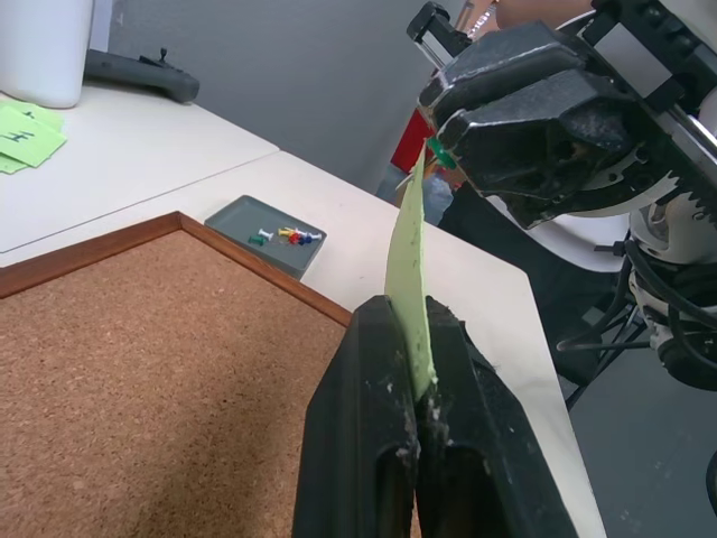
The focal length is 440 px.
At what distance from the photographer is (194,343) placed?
0.239m

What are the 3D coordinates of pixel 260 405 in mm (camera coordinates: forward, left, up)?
(223, 50, -67)

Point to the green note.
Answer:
(407, 260)

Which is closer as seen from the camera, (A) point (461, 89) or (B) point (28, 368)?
(A) point (461, 89)

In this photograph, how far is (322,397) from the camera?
0.220ft

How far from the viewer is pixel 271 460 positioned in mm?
199

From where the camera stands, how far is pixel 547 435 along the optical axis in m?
0.332

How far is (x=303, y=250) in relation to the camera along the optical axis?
1.304 ft

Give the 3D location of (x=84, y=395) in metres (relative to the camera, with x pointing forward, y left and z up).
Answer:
(0.187, 0.118, -0.053)

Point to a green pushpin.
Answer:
[439, 156]

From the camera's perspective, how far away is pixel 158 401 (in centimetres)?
20.0

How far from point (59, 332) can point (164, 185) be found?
0.735ft

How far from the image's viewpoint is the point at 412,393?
0.065 metres

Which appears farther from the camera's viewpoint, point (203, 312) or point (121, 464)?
point (203, 312)

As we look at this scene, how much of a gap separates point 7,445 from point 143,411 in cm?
4.8

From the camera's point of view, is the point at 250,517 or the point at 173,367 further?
the point at 173,367

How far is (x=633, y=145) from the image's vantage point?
0.107 m

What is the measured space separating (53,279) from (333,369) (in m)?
0.231

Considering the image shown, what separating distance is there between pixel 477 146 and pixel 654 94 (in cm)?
4.9
